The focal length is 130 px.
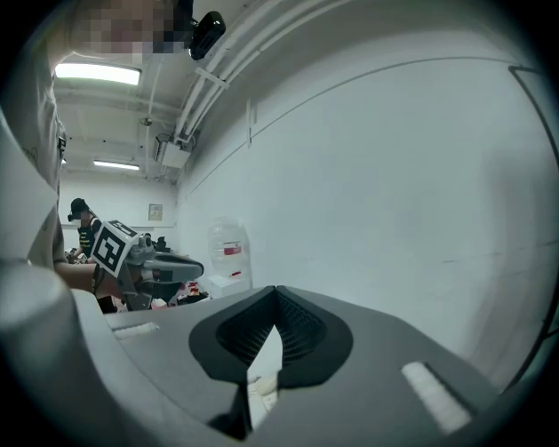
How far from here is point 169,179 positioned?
144.57 inches

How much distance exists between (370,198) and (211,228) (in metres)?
1.091

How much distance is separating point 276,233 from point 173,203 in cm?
484.0

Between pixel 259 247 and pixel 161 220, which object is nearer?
pixel 259 247

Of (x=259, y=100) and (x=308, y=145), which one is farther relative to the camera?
(x=259, y=100)

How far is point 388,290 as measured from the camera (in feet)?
1.531

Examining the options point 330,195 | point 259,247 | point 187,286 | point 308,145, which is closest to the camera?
point 330,195

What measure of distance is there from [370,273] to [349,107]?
88.3cm

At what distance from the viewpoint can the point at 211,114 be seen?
192.3 centimetres

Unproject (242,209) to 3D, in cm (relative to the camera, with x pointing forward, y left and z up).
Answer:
(118.8, 33.8, 12.9)

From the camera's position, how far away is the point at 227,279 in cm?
100.8

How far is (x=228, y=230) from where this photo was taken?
1043 mm

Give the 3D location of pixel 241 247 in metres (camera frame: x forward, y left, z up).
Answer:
(1.101, 0.322, -0.203)

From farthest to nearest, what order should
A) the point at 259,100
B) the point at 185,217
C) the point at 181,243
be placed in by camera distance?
1. the point at 181,243
2. the point at 185,217
3. the point at 259,100

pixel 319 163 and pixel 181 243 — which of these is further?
pixel 181 243

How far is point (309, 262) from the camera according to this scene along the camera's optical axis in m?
0.743

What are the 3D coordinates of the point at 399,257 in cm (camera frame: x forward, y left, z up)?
(45.1, -50.8, -14.5)

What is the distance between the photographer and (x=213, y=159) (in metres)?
1.719

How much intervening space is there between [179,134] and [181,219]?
2266mm

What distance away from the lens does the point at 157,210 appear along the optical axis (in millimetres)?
3546

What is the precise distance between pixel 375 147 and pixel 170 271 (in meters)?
0.833

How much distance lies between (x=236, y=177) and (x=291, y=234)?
0.853m

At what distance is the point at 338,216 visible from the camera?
642 mm
